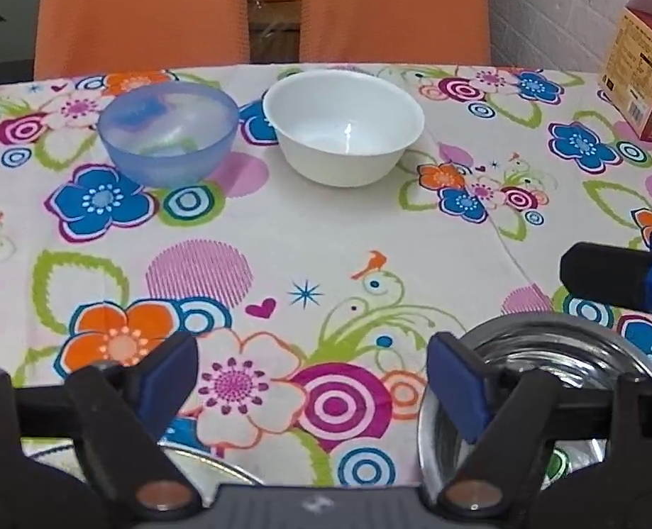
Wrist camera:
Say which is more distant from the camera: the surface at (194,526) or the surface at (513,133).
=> The surface at (513,133).
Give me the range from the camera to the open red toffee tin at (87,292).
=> I can't spot any open red toffee tin.
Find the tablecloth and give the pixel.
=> (377,224)
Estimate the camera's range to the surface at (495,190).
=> That's 39 cm.
